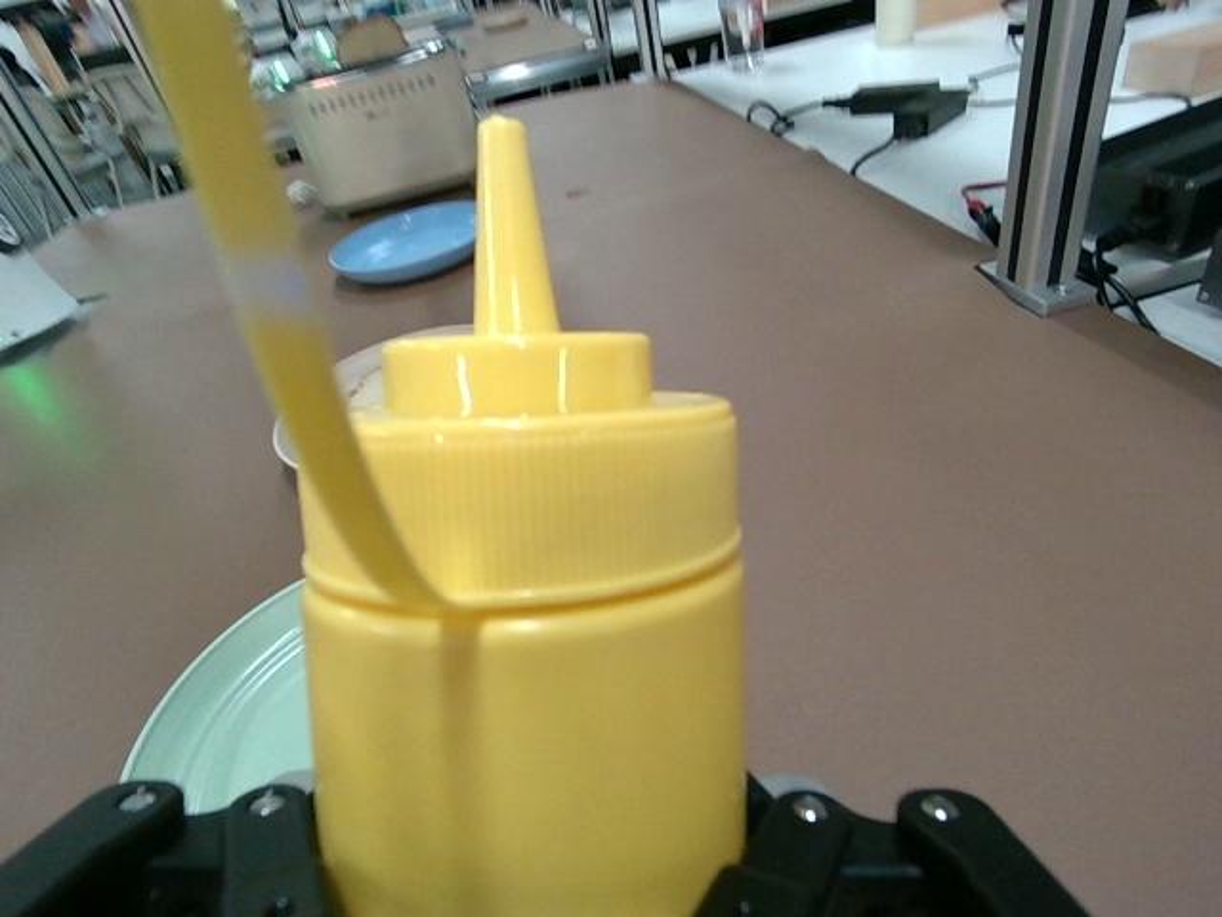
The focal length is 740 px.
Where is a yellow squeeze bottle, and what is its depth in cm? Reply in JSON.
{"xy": [527, 734], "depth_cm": 8.0}
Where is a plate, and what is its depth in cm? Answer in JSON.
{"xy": [417, 243], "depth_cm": 86.5}
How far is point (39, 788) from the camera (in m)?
0.347
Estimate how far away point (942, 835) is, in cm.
9.6
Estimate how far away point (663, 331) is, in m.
0.596
